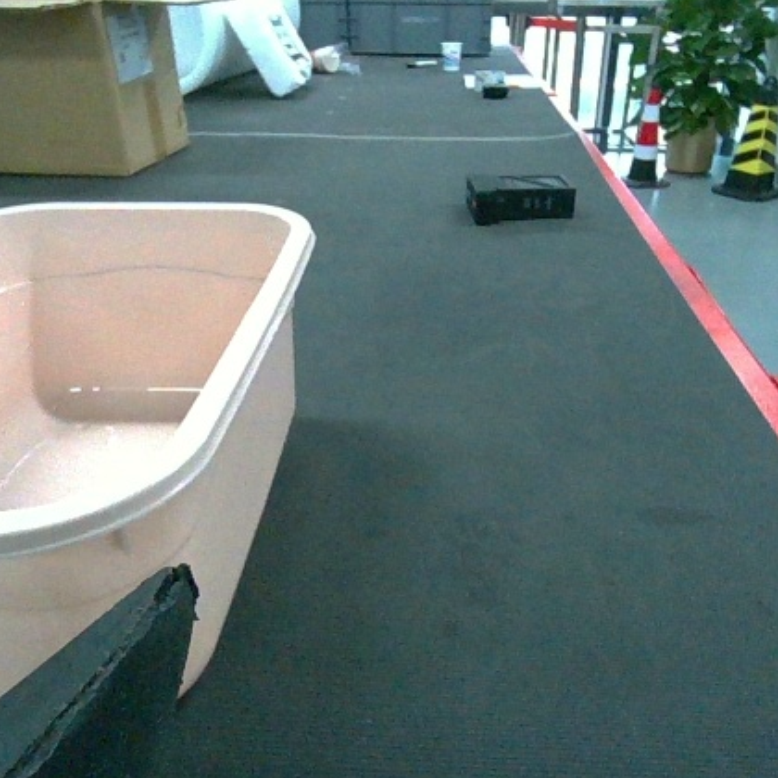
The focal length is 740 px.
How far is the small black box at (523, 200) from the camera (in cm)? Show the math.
True span ~ 14.4 cm
Edges: (467, 200), (573, 200)
Apparent span = 573 - 467 = 106 px
Distance from the camera = focal length * true span / apparent span = 740 * 14.4 / 106 = 100.5 cm
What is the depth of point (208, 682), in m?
0.351
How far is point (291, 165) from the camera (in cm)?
125.0
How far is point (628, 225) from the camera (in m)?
0.983
